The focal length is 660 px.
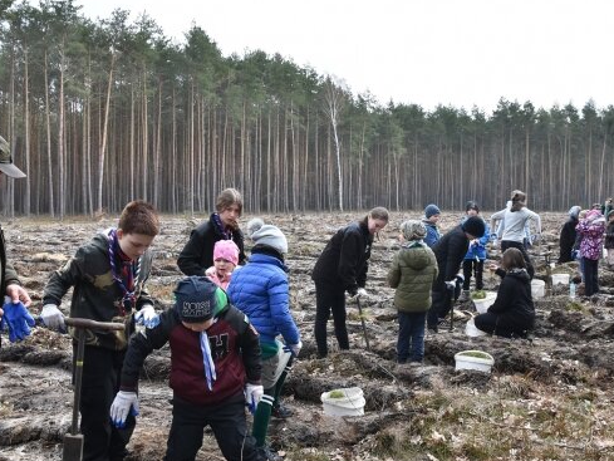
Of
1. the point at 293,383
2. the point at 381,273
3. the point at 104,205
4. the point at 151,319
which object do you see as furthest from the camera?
the point at 104,205

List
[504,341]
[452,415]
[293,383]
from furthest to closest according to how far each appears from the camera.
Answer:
[504,341], [293,383], [452,415]

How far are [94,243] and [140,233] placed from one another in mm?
348

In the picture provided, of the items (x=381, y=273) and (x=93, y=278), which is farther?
(x=381, y=273)

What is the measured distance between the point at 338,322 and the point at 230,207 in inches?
121

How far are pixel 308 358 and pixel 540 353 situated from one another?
318cm

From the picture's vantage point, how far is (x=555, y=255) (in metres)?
22.5

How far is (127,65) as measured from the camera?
42908 mm

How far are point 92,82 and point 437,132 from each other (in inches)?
1862

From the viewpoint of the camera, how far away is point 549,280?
14943 millimetres

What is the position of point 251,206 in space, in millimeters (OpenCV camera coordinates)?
(-4472, -1909, 53432)

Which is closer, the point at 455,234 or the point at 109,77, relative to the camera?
the point at 455,234

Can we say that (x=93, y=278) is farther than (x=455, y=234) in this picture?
No

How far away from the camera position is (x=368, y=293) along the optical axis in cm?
1469

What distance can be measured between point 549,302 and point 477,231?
298cm

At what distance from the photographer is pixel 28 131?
125 ft

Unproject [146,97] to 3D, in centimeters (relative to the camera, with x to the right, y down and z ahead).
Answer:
(-1029, -850, 4258)

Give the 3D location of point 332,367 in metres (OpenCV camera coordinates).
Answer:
(0.33, 1.77, 8.41)

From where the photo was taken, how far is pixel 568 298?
13229 millimetres

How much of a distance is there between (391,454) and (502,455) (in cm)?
99

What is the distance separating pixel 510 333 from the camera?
9906 millimetres

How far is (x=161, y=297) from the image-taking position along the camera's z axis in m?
13.2

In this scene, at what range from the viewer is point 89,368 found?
4352 mm
